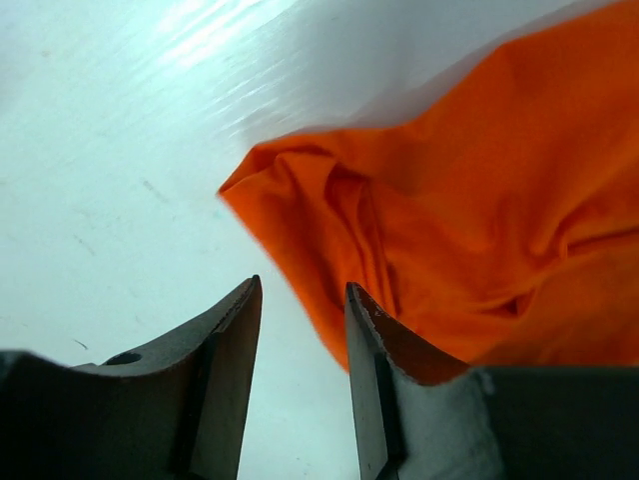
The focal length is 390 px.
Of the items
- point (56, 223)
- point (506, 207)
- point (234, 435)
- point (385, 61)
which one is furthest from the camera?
point (56, 223)

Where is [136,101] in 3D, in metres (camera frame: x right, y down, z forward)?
(-0.078, -0.060, 0.166)

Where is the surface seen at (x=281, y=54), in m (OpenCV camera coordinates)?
(-0.014, -0.072, 0.149)

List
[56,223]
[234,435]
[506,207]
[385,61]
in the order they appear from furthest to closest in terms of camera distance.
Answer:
[56,223] > [506,207] > [385,61] > [234,435]

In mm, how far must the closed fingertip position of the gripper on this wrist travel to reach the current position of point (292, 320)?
105

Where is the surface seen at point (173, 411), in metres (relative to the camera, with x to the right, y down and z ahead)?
(-0.023, 0.026, 0.061)

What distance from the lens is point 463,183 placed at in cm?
17.0

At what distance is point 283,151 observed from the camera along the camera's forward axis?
0.567 feet

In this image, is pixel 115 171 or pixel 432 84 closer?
pixel 432 84

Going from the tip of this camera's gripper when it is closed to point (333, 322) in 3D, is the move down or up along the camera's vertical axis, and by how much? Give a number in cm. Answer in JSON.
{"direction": "down", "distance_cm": 2.5}

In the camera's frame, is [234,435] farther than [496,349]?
No

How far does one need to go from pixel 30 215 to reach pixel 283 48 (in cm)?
16.8

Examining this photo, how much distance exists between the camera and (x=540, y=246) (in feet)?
0.596

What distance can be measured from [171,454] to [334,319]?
14.7cm

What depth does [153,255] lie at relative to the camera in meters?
0.223

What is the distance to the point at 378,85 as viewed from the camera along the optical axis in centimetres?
15.4

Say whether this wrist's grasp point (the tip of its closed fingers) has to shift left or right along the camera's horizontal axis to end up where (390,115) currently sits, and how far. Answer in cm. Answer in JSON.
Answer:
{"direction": "right", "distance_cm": 3.6}

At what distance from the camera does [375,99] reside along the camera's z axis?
0.157m

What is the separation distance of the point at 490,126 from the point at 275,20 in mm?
93

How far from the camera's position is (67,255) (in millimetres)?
228

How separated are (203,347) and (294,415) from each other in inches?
10.67

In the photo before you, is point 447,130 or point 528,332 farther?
point 528,332

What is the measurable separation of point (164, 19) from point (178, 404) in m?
0.141

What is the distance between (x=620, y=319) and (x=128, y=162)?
0.275m

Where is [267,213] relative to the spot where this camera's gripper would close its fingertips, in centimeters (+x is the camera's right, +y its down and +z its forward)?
(-1.7, -3.1, 2.9)

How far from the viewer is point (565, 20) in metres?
0.134

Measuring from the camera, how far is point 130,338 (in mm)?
276
